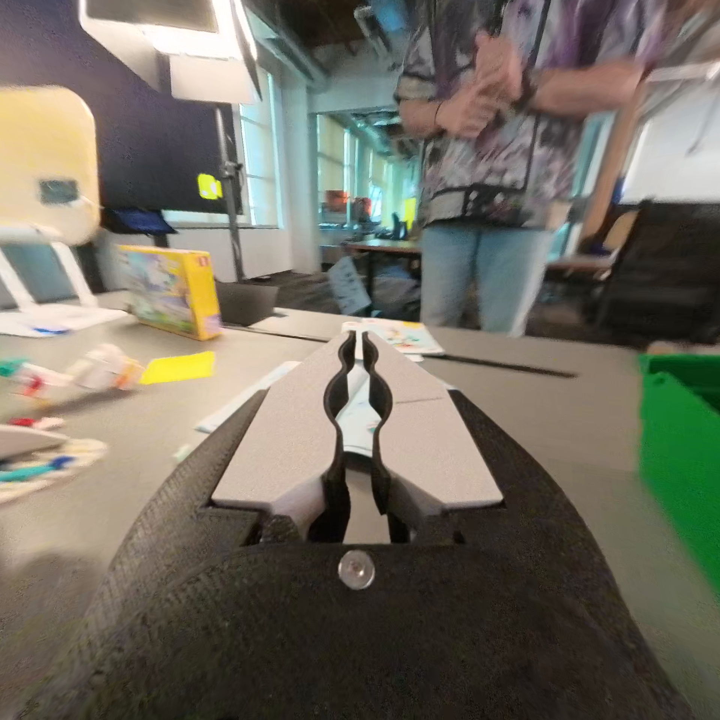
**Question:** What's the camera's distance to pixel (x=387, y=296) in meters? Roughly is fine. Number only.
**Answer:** 4.0

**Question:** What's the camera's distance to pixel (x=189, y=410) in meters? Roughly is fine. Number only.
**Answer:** 0.3

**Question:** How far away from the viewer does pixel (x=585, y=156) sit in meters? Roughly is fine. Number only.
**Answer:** 4.8

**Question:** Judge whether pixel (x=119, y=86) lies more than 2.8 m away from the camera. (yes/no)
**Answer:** No

